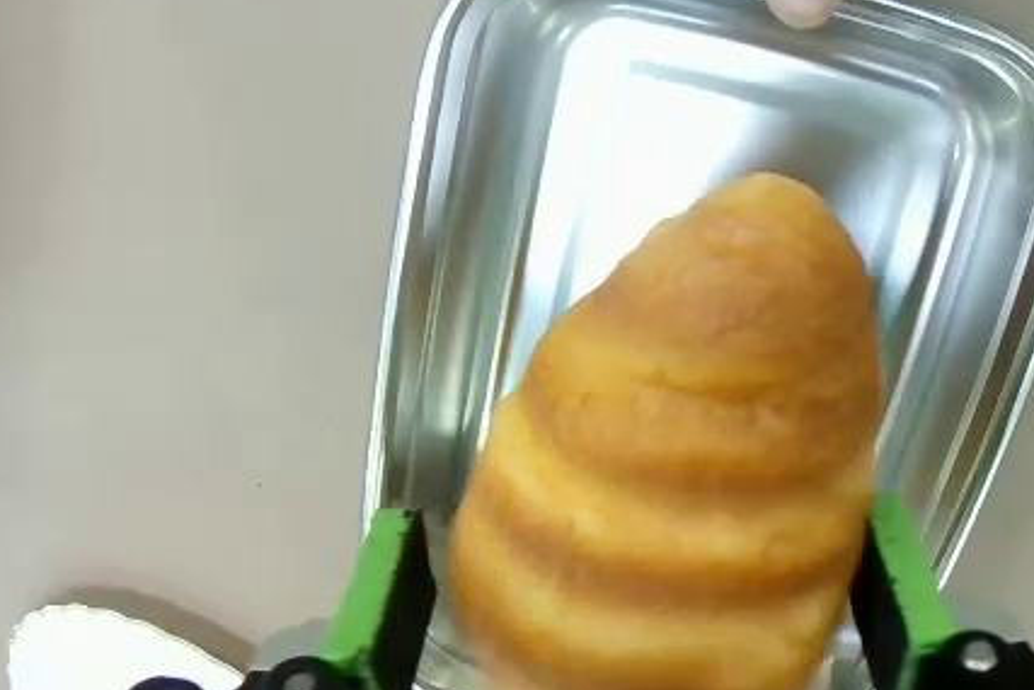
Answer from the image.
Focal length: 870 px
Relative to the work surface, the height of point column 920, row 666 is 5.0 inches.
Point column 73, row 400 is 0.0 inches above the work surface.
